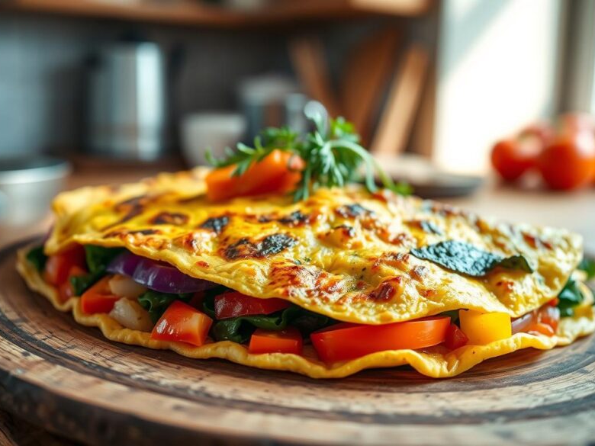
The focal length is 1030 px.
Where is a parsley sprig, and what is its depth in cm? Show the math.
Location: (318, 156)
Endpoints: (208, 152), (409, 186)
Size in pixels = √((409 − 208)² + (186 − 152)²) = 204 px
Actual size ≈ 8.7 cm
Distance = focal length × actual size / size in pixels = 1030 × 8.7 / 204 = 43.9 cm
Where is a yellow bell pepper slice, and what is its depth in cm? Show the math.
Location: (484, 326)
Endpoints: (459, 324), (510, 328)
Size in pixels = √((510 − 459)² + (328 − 324)²) = 51 px
Actual size ≈ 1.8 cm
Distance = focal length × actual size / size in pixels = 1030 × 1.8 / 51 = 36.4 cm
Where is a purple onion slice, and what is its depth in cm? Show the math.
Location: (157, 275)
Endpoints: (111, 261), (213, 287)
Size in pixels = √((213 − 111)² + (287 − 261)²) = 105 px
Actual size ≈ 3.9 cm
Distance = focal length × actual size / size in pixels = 1030 × 3.9 / 105 = 38.3 cm
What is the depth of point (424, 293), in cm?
35.6
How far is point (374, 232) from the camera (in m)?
0.40
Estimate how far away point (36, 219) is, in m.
0.56
